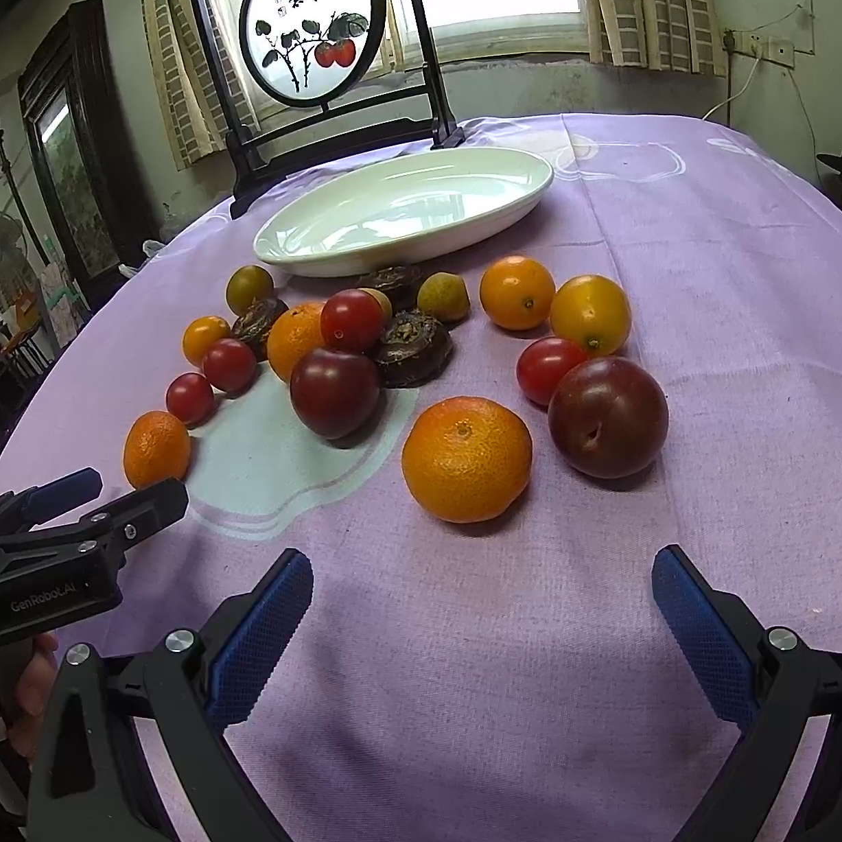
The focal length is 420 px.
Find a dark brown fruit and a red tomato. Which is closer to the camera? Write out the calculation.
Dark brown fruit: pixel (610, 412), depth ≈ 12.7 cm
Red tomato: pixel (549, 359), depth ≈ 16.0 cm
Comparison: 12.7 < 16.0
Closer: dark brown fruit
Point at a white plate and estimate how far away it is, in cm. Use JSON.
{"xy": [415, 207], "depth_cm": 33.6}
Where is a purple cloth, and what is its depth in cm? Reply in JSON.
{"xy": [480, 690], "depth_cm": 10.6}
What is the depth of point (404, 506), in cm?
15.2
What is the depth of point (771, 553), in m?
0.11
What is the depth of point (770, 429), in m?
0.14
